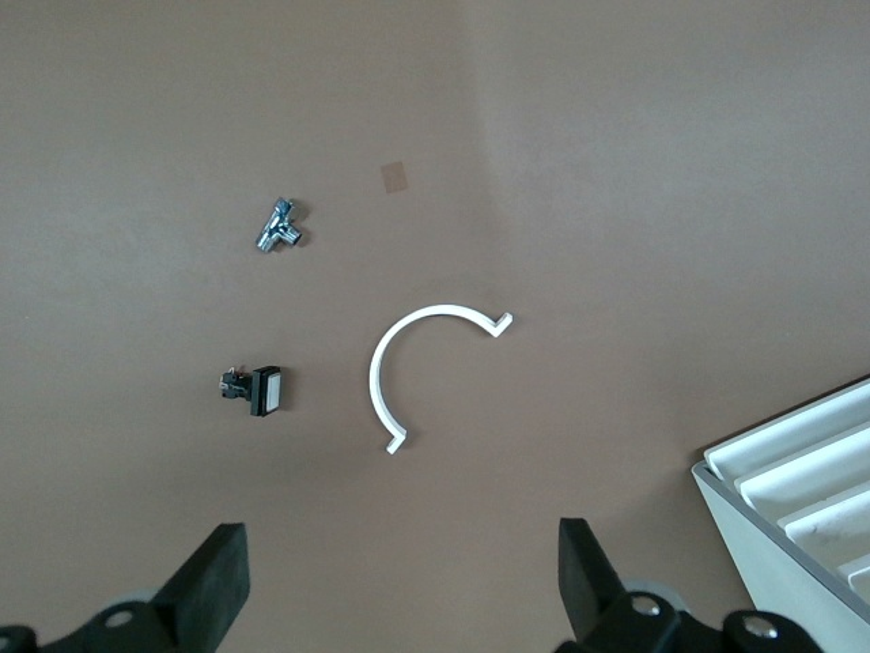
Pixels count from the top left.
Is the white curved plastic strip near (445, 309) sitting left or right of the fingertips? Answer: right
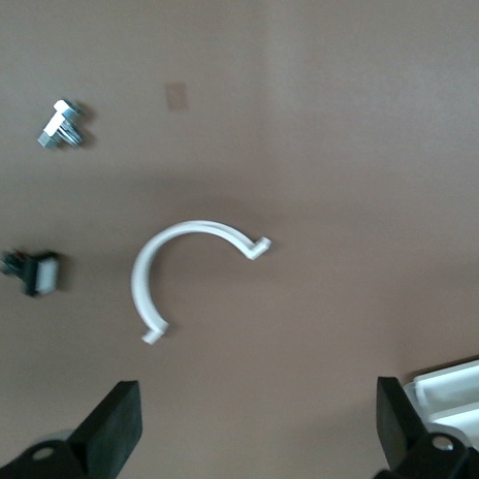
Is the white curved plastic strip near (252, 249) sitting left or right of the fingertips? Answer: left
